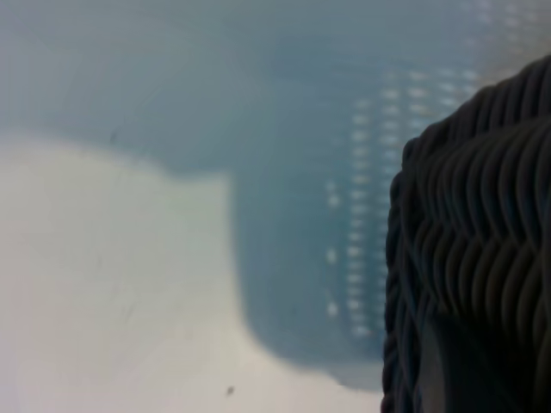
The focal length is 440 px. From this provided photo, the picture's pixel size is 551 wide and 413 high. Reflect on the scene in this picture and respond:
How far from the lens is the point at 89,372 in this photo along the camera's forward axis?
192 mm

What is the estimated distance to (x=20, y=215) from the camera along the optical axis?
18.2cm

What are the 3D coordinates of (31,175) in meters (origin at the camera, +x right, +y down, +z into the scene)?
(-0.102, -0.008, 0.183)

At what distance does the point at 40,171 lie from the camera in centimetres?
18.3

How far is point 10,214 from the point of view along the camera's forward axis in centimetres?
18.2

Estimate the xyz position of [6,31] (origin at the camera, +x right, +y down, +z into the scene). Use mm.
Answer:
(-107, -64, 175)

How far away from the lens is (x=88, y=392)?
19.2cm

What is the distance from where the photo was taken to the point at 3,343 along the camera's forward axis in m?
0.183

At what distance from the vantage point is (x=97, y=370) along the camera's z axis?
7.58 inches

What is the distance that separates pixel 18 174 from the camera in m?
0.182

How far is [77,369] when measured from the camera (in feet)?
0.626

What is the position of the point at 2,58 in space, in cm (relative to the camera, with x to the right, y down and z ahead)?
(-10.9, -5.3, 17.5)
